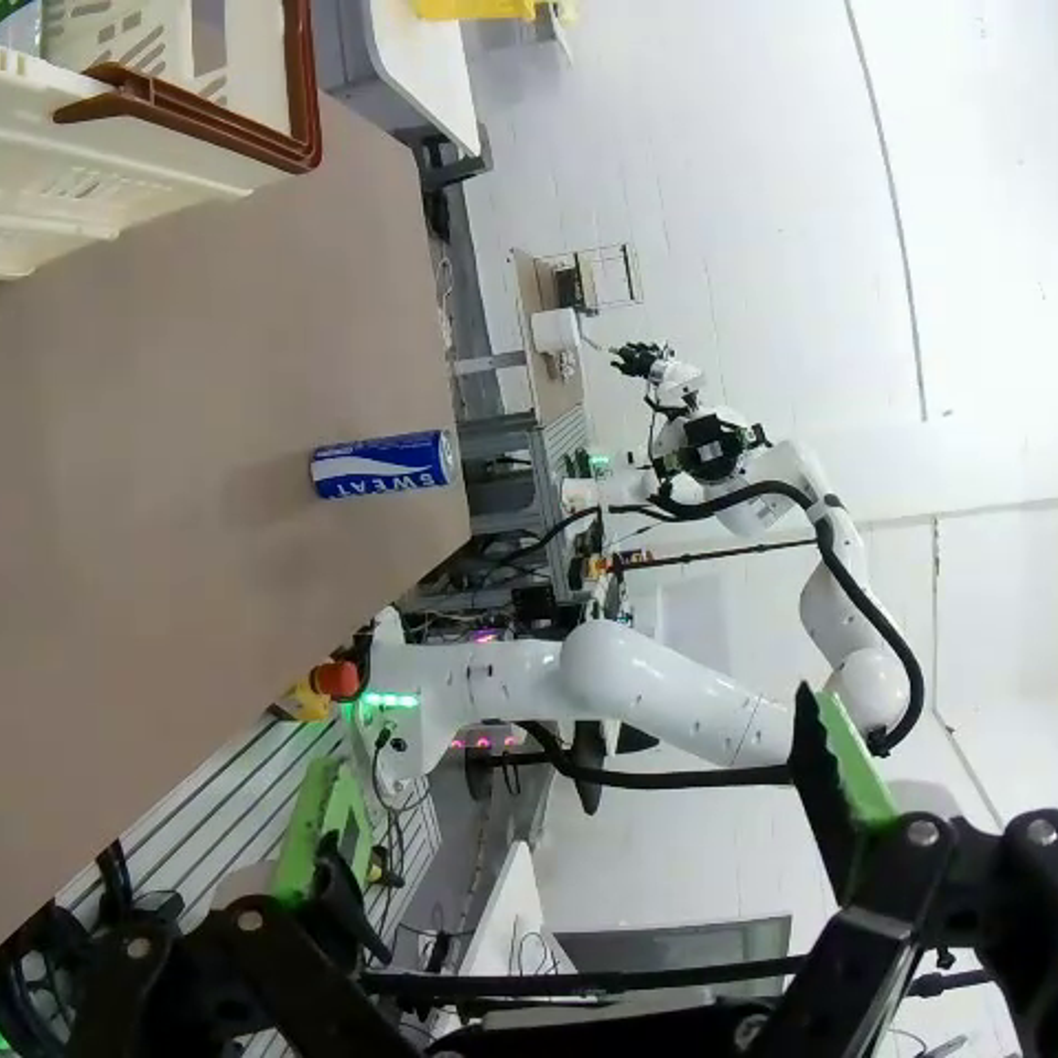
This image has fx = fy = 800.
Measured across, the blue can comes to 4.8 centimetres.
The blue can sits 71.1 centimetres from the camera.
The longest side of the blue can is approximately 13.4 centimetres.
